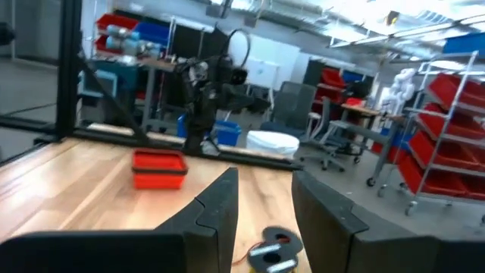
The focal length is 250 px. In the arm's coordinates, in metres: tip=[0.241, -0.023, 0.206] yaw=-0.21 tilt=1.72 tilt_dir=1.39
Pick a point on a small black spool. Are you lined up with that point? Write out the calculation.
Small black spool: pixel (275, 233)
Spot straight below the gripper: below the picture
Offset right in the picture ≈ 0.080 m
Offset up in the picture ≈ 0.261 m
Picture right, in the arm's axes = (cos(yaw), sin(yaw)) = (cos(-0.21), sin(-0.21)) = (0.978, -0.208)
Picture up, in the arm's axes = (-sin(yaw), cos(yaw)) = (0.208, 0.978)
Move = offset right × picture right + offset up × picture up = 0.080 × (0.978, -0.208) + 0.261 × (0.208, 0.978) = (0.133, 0.239) m
Goal = tip + move = (0.241, -0.023) + (0.133, 0.239) = (0.374, 0.216) m
Distance to move = √(0.133² + 0.239²) = 0.274 m
Lined up (within 0.02 m)? 0.274 ≥ 0.02, so no
